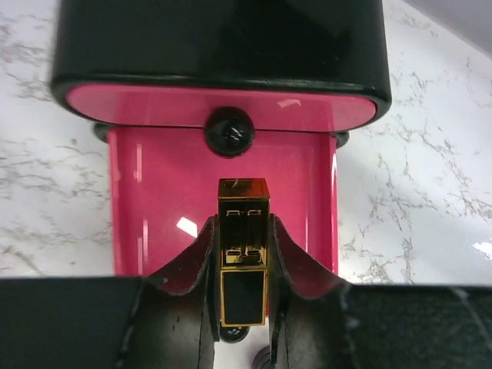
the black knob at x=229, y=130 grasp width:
28 millimeters
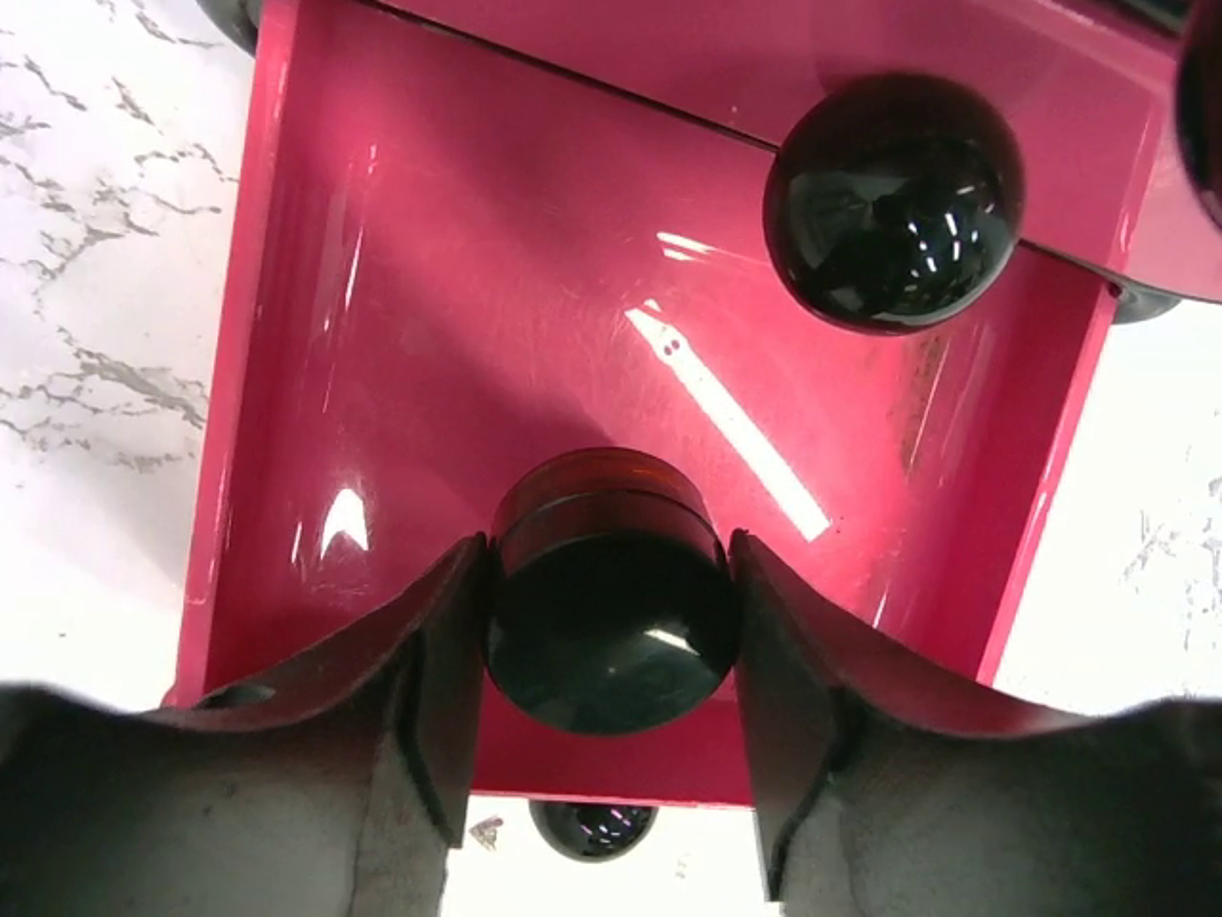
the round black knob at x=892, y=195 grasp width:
29 millimeters
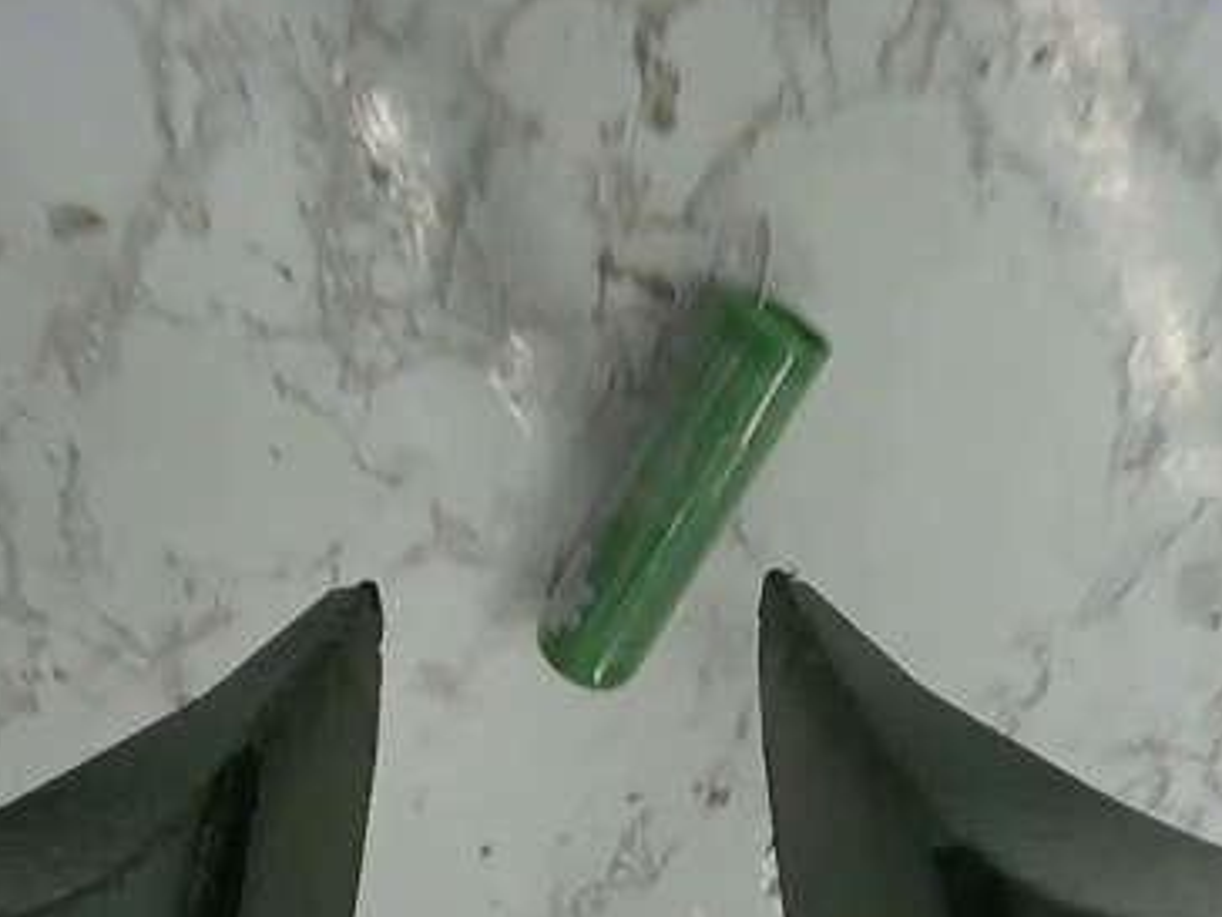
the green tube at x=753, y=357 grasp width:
17 millimeters
